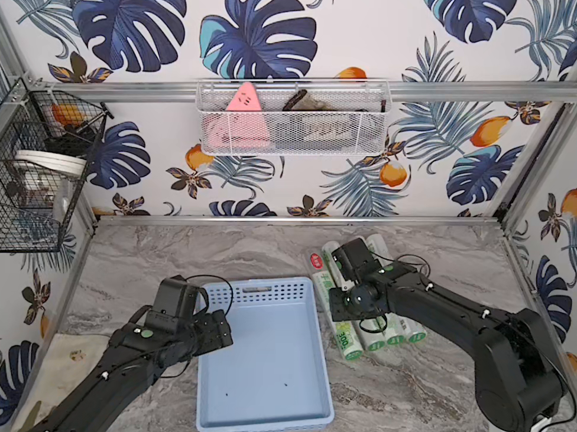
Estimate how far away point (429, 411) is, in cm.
90.3
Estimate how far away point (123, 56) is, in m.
0.922
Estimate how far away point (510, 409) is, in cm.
51.2
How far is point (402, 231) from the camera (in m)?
1.220
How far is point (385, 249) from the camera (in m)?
1.133
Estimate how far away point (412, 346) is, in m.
0.996
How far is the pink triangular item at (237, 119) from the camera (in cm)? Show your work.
Physical span ≈ 12.0 cm
Edge pixels: (237, 89), (237, 149)
Span in the image = 149 - 89 = 60 px
Focal length ≈ 440 px
Depth = focal length · physical span / span in the image = 440 · 12.0 / 60 = 88.0 cm
